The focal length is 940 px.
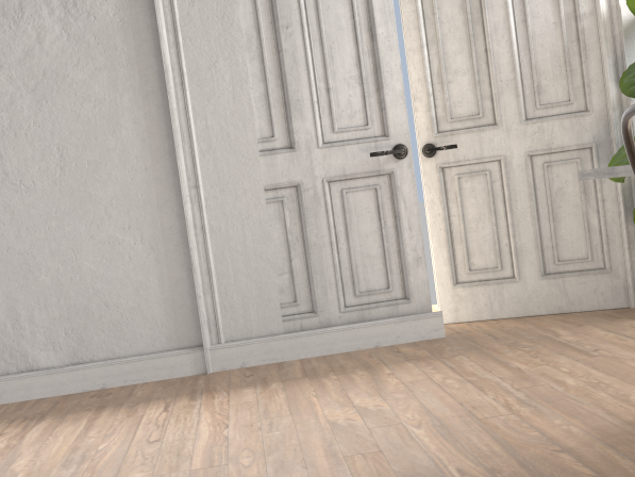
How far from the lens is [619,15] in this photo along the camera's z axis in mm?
4903

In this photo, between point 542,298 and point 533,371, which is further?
point 542,298

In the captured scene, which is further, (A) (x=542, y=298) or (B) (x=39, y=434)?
(A) (x=542, y=298)

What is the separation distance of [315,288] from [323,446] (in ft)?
6.08

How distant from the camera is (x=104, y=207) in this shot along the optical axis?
4.75 meters

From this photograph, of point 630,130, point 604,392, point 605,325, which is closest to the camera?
point 630,130

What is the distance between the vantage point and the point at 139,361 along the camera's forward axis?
4757 millimetres

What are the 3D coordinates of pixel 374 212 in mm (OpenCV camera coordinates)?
(300, -135, 4911)

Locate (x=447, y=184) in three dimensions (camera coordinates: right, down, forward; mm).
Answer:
(731, -302, 5289)

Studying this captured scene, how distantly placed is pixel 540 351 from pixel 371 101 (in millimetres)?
1588

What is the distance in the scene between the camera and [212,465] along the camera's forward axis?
3017mm

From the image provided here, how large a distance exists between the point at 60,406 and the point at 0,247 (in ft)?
2.84

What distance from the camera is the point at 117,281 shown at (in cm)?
476

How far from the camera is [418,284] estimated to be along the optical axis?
16.1ft

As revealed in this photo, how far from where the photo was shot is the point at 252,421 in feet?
11.7

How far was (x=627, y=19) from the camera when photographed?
4.95 meters

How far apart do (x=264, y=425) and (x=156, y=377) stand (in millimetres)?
1428

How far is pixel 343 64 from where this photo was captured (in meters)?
4.87

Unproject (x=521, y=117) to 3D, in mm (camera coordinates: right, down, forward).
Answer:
(1112, -656, 5109)

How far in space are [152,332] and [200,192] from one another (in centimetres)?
75

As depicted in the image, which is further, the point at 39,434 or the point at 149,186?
the point at 149,186

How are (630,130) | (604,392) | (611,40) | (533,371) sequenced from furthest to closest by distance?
(611,40) → (533,371) → (604,392) → (630,130)

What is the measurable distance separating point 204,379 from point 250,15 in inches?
72.6
